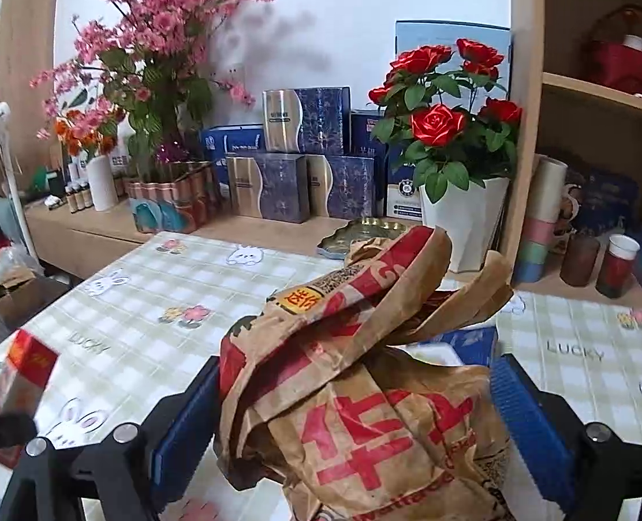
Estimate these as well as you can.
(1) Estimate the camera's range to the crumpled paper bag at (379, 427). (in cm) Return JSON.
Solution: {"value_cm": 8}
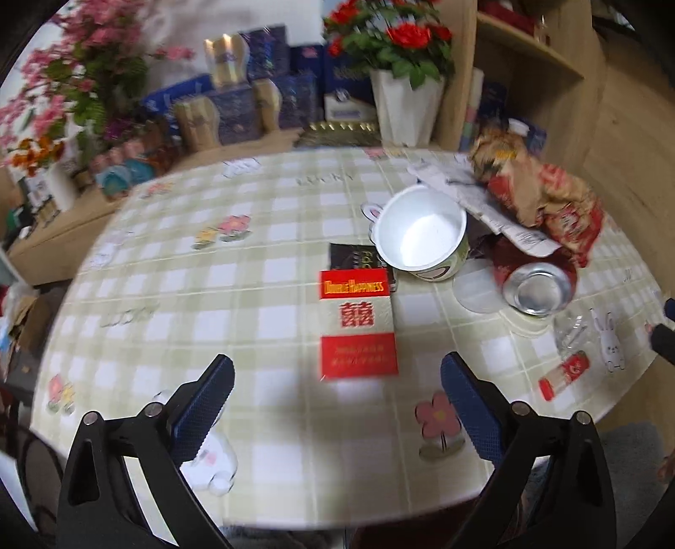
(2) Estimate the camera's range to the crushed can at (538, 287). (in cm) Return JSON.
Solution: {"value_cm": 17}
